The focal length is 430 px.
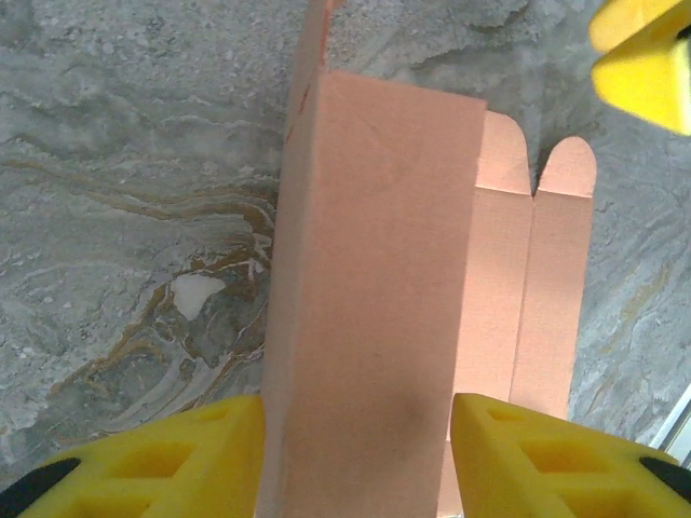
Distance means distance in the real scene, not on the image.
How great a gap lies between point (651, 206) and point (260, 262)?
24.9 centimetres

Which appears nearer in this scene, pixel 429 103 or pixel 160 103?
pixel 429 103

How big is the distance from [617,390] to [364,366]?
26.0cm

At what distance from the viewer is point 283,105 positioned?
18.8 centimetres

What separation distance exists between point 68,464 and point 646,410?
33.6 centimetres

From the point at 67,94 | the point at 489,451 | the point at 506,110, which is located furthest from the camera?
the point at 506,110

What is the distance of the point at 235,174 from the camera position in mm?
184

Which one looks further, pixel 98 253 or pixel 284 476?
pixel 98 253

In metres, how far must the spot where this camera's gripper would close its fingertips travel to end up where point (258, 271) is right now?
0.11

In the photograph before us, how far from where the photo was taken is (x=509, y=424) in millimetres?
73

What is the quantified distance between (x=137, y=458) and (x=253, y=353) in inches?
4.93

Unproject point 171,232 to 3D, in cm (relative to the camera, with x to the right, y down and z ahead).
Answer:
(-7.5, -1.1, 17.7)

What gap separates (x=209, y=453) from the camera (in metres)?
0.07

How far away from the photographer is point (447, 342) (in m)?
0.09

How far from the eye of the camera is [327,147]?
0.278ft

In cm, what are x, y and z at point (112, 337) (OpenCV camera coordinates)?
(-9.8, 3.2, 17.3)

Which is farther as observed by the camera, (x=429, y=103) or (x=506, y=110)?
(x=506, y=110)

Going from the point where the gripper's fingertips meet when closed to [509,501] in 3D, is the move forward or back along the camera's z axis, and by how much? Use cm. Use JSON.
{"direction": "back", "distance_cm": 3.2}

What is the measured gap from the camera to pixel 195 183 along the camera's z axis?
0.18 m

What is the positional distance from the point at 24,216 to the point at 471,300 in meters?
0.20

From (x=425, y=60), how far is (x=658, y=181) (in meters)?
0.18

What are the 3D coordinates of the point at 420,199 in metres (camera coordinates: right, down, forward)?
(0.014, -0.013, 0.088)

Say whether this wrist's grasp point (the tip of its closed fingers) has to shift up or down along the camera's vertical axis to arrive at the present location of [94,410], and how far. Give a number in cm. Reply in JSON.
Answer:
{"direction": "down", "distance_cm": 2.7}

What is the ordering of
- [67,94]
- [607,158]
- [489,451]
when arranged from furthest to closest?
1. [607,158]
2. [67,94]
3. [489,451]

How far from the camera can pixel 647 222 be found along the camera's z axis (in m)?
0.27

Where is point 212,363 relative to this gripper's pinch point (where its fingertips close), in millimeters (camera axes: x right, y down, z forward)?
(-63, 11, 94)

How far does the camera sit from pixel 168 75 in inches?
6.77
